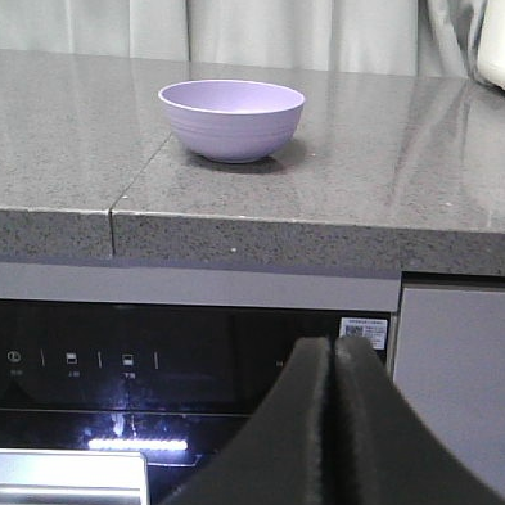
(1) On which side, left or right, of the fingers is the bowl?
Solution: left
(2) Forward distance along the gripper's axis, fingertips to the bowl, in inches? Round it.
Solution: 17 inches
